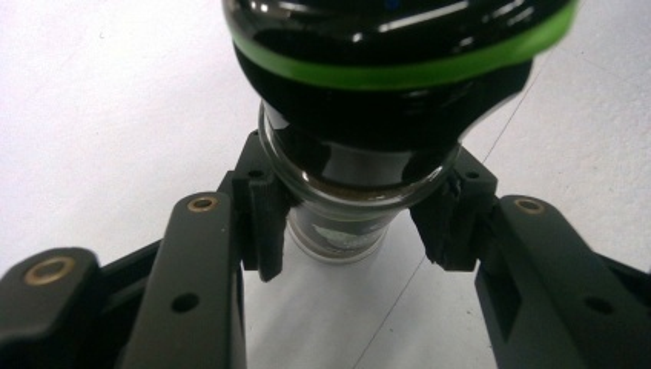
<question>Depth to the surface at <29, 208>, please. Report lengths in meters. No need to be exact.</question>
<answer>0.14 m or so.</answer>
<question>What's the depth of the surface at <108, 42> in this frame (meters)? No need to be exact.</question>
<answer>I'd say 0.17 m.</answer>
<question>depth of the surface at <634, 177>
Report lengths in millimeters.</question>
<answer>Roughly 154 mm from the viewpoint.</answer>
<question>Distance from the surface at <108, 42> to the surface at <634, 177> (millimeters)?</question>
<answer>266 mm</answer>
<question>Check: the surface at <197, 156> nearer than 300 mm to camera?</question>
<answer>yes</answer>
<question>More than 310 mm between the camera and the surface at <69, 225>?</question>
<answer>no</answer>
